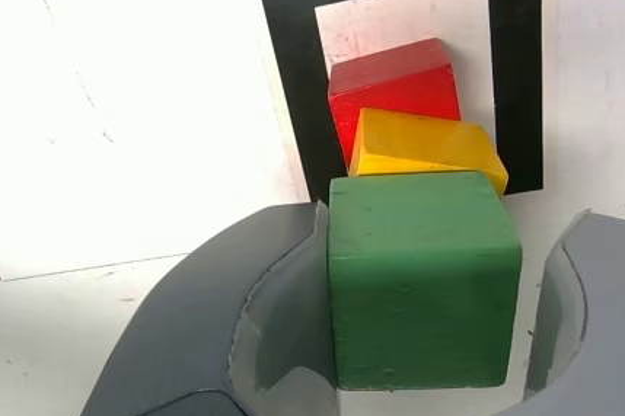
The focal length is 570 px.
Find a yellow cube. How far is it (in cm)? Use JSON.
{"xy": [394, 143], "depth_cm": 15.7}
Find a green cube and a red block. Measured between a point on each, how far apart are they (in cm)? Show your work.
Green cube: at (417, 264), depth ≈ 11.5 cm
Red block: at (410, 77), depth ≈ 17.6 cm
Gap in the image plane ≈ 5.8 cm
Depth gap = 17.6 - 11.5 = 6.1 cm
Distance = sqrt(gap in the image plane^2 + depth gap^2) = sqrt(5.8^2 + 6.1^2) = 8.4 cm
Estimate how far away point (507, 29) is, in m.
0.21
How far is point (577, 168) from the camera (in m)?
0.23
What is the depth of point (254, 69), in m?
0.22
